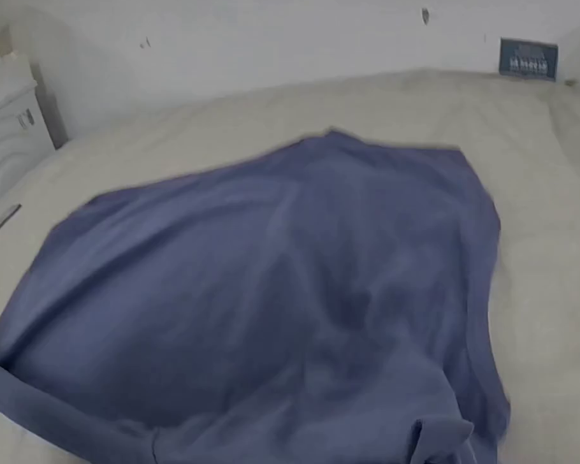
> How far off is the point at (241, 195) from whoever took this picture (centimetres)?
approximately 45.7 centimetres
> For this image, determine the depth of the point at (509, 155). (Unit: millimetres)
approximately 414 millimetres
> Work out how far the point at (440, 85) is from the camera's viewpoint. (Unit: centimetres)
approximately 76.6 centimetres
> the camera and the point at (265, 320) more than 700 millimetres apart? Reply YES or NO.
NO
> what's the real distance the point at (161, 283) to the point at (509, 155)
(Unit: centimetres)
approximately 44.2 centimetres
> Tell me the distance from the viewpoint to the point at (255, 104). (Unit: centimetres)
approximately 90.3 centimetres
